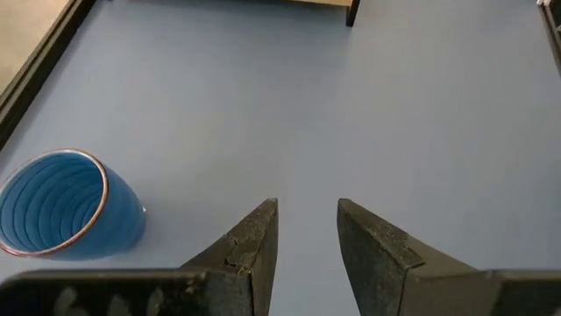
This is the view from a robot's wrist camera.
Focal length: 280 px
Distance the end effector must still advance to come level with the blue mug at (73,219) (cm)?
15
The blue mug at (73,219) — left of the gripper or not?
Yes
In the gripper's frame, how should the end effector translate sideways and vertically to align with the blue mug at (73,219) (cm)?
left 22, down 10
